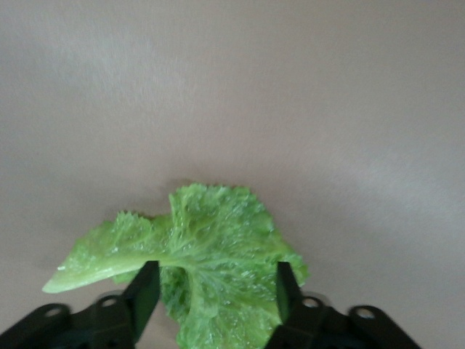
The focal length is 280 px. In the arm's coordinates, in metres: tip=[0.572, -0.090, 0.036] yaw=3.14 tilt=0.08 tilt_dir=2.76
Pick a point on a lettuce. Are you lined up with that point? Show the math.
Lettuce: at (219, 246)
Spot straight below the gripper: (216, 264)
Offset right in the picture ≈ 0.002 m
Offset up in the picture ≈ 0.011 m
Picture right, in the arm's axes = (cos(yaw), sin(yaw)) = (cos(3.14), sin(3.14)) = (-1.000, 0.002)
Picture up, in the arm's axes = (-sin(yaw), cos(yaw)) = (-0.002, -1.000)
Move = offset right × picture right + offset up × picture up = 0.002 × (-1.000, 0.002) + 0.011 × (-0.002, -1.000) = (-0.002, -0.011) m
Target = tip + move = (0.572, -0.090) + (-0.002, -0.011) = (0.570, -0.101) m
Length of the move = √((-0.002)² + (-0.011)²) = 0.011 m
Lined up (within 0.02 m)? 0.011 < 0.02, so yes
